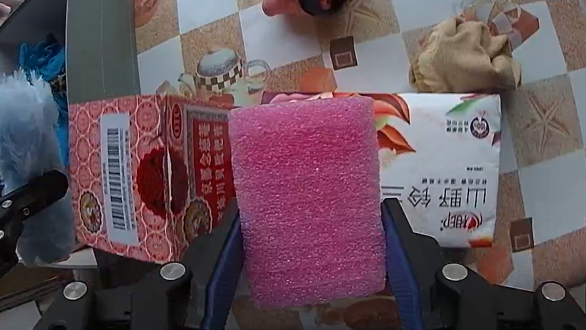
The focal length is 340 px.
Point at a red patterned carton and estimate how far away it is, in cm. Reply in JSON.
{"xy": [152, 183], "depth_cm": 13.5}
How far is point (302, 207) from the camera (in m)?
0.107
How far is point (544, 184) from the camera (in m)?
0.221
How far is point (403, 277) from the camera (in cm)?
8.0
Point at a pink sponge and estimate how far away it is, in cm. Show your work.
Position in the image: (305, 158)
Edge pixels: (239, 209), (379, 194)
Size in pixels = sqrt((379 - 239)^2 + (209 - 194)^2) = 141 px
Actual size ≈ 4.6 cm
Distance = focal length * actual size / size in pixels = 340 * 4.6 / 141 = 11.1 cm
